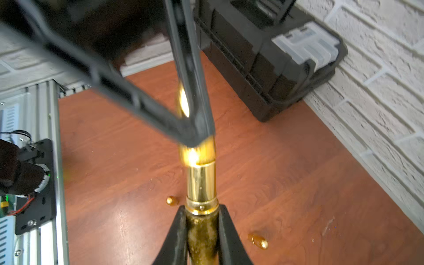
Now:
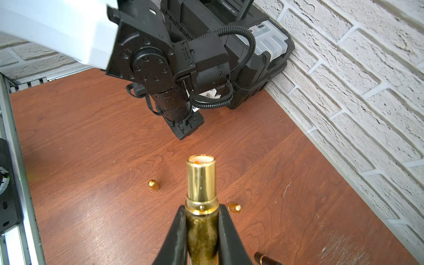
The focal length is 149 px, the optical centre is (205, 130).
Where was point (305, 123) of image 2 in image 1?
[357, 145]
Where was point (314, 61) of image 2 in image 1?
[375, 69]
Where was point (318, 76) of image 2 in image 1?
[380, 88]
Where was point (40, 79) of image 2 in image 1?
[83, 85]
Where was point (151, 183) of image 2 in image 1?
[169, 201]
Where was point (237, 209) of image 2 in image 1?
[263, 245]
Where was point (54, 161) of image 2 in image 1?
[86, 163]
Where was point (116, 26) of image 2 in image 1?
moved
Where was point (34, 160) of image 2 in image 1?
[70, 160]
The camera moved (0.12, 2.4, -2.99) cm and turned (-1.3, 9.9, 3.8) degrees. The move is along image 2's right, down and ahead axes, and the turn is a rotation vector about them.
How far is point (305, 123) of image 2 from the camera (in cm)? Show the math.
Match in image 1: (357, 145)
Lens distortion: small
With the camera's turn undone = (357, 145) rotated by (1.3, -9.9, -3.8) degrees = (312, 132)
Disparity in y = 132 - 123 = 9 px, too small to triangulate
Depth by eye ≈ 51.6 cm
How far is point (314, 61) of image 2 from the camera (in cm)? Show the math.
Match in image 1: (375, 69)
Lens distortion: small
With the camera's turn undone = (375, 69) rotated by (1.3, -9.9, -3.8) degrees = (323, 66)
Disparity in x = 323 - 314 = 9 px, too small to triangulate
Depth by eye ≈ 41.9 cm
